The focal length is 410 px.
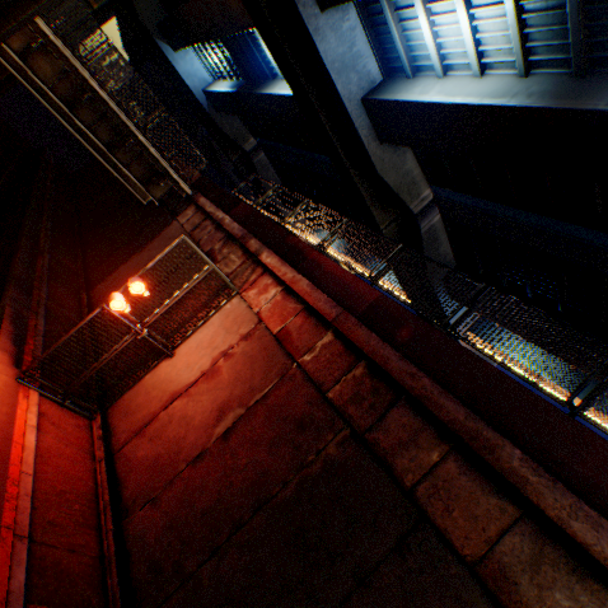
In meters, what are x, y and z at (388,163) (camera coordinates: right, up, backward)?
(4.03, 6.51, -19.11)

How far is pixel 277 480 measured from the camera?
6801 millimetres

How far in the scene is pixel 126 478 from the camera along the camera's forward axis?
8.95 m

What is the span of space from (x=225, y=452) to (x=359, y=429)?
2876 millimetres

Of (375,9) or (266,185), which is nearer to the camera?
(375,9)

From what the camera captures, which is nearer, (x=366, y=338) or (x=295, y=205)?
(x=366, y=338)

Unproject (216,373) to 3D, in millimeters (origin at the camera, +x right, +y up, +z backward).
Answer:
(-1980, -1647, -9649)

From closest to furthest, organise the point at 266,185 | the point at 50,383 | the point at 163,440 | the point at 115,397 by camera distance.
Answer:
the point at 163,440, the point at 50,383, the point at 115,397, the point at 266,185

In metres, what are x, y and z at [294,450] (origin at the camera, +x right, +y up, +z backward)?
(-0.14, -2.58, -7.01)

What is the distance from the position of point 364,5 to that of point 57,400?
54.8ft

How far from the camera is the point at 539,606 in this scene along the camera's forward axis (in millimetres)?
3891

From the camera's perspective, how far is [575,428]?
4.93 meters

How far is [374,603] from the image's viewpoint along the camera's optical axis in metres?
4.81

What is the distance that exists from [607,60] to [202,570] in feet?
46.6

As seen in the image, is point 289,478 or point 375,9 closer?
point 289,478

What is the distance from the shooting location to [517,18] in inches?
420

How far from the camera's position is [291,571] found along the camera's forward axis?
18.6ft

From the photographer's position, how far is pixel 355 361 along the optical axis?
295 inches

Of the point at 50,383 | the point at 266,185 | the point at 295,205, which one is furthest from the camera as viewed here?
the point at 266,185

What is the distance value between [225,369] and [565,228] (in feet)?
52.1

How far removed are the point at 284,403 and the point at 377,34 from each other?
15.5 m

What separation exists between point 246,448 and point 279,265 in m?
4.92

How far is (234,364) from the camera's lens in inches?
373
